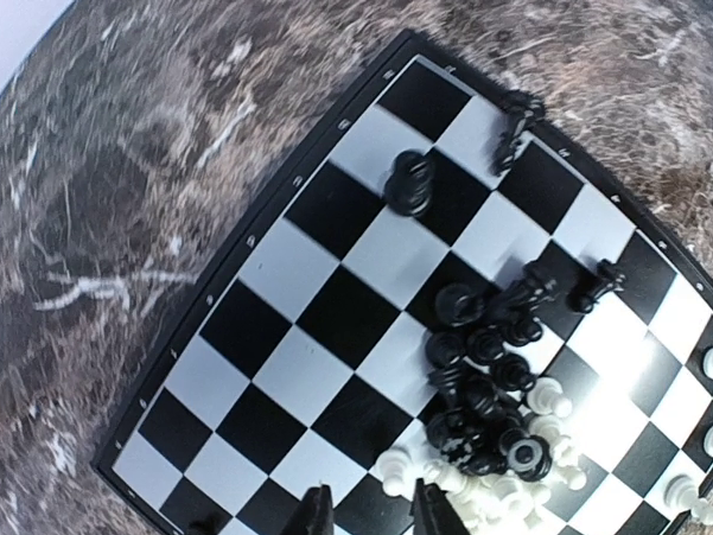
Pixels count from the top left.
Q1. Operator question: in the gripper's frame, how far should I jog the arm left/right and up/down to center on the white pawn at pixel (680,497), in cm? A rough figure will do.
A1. Go 16 cm right and 7 cm down.

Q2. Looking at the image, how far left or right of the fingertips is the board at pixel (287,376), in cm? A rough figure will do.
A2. My estimate is 3 cm left.

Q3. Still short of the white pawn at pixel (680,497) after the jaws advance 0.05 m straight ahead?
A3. nope

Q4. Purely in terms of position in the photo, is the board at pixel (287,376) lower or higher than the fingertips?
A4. The board at pixel (287,376) is higher in the photo.

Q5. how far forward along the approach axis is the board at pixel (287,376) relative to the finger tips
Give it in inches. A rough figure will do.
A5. 3 in ahead.

